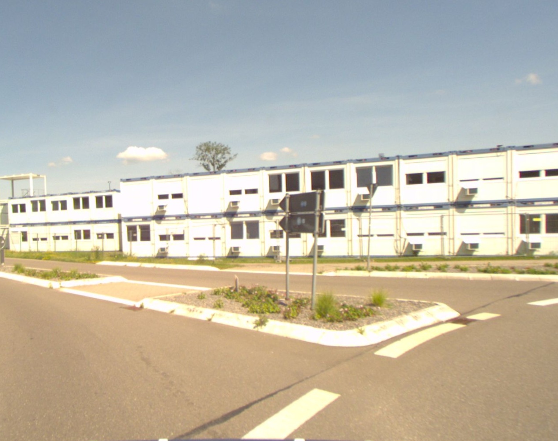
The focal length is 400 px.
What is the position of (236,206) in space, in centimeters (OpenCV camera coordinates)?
(-281, -85, 2528)

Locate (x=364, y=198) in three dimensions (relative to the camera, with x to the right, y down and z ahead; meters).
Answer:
(4.25, -1.18, 24.63)

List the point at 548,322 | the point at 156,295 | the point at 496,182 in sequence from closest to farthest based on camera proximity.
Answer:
the point at 548,322 → the point at 156,295 → the point at 496,182

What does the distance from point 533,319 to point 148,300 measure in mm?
7339

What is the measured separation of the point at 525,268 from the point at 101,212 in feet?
96.1

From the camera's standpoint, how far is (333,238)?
25.2 m

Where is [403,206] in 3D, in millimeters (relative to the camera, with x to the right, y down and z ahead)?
(6225, -709, 24847)

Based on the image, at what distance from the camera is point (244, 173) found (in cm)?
2566

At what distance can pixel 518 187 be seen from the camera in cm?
2438

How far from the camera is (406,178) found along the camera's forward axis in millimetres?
24848

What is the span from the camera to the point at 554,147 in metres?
24.2

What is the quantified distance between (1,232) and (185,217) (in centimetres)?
3120

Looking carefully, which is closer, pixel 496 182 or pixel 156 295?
pixel 156 295

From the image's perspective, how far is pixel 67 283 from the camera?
449 inches

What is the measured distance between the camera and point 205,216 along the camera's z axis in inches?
1022

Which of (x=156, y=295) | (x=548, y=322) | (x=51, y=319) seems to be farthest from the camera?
(x=156, y=295)

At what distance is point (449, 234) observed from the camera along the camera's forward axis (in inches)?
971

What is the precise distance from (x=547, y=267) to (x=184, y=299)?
13890 mm

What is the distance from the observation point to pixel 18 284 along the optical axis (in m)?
11.8

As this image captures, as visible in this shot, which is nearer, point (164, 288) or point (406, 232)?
point (164, 288)

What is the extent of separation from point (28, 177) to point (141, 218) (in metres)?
24.0

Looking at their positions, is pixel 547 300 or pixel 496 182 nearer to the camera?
pixel 547 300

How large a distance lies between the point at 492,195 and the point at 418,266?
9072 millimetres
